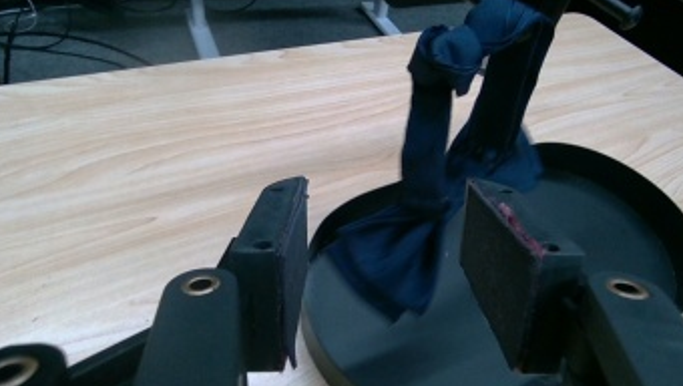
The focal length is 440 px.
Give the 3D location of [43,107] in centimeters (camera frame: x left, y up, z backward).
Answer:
(23.8, 6.8, -34.7)

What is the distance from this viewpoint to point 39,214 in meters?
0.283

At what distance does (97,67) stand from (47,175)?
1.292 meters

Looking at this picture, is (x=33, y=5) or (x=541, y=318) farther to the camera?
(x=33, y=5)

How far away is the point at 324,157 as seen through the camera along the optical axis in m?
0.353

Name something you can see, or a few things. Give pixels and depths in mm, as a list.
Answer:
- dark blue cloth (440,198): 174 mm
- black tray (621,198): 360 mm

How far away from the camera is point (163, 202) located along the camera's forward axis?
30.3 cm

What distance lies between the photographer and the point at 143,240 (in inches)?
11.06

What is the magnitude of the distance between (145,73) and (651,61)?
0.595 m

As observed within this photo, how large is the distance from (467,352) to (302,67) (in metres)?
0.301

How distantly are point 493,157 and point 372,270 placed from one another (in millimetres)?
73

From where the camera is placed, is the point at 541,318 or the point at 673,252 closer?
the point at 541,318

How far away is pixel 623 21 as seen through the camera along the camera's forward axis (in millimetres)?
164

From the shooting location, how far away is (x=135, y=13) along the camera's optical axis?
1.620 meters

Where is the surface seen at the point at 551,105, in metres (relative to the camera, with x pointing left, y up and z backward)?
(-0.218, 0.091, -0.450)

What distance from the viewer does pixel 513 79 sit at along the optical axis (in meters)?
0.169

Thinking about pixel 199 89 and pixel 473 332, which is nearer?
pixel 473 332

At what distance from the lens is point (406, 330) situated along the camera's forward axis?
26.3cm
